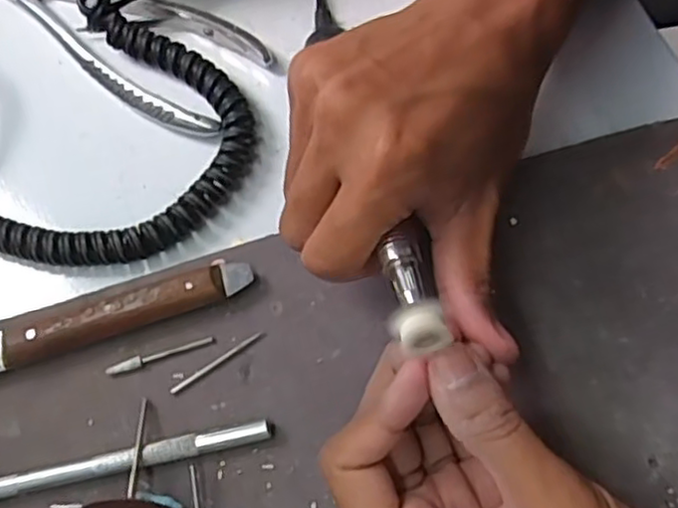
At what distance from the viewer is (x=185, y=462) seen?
26.0 centimetres

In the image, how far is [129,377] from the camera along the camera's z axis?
27.4 centimetres

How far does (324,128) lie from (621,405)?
156 millimetres

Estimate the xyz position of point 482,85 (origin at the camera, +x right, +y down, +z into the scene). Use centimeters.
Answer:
(4.8, -5.6, 23.3)

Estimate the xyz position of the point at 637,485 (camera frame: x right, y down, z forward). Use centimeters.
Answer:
(11.0, 8.5, 25.3)

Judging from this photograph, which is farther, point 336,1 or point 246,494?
point 336,1

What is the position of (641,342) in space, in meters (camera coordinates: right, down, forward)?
(0.120, 0.035, 0.273)

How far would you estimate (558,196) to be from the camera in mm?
294

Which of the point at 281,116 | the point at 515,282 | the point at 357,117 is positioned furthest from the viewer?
the point at 281,116

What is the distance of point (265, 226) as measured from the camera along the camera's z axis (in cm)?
30.2

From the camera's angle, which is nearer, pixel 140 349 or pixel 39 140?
pixel 140 349

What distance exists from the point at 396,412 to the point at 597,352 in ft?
0.347

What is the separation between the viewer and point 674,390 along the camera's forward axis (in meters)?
0.266

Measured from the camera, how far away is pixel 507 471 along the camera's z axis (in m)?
0.197

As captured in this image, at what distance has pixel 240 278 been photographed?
28.1 cm

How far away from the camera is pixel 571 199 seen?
29.4 centimetres

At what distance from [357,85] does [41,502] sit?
0.634ft

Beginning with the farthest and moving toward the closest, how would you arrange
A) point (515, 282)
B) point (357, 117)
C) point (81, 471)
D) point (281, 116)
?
point (281, 116) > point (515, 282) > point (81, 471) > point (357, 117)

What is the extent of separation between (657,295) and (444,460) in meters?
0.115

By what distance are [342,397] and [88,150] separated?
16.8 centimetres

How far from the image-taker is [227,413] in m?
0.269

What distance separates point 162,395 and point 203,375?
18mm

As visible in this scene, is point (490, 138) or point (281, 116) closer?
point (490, 138)
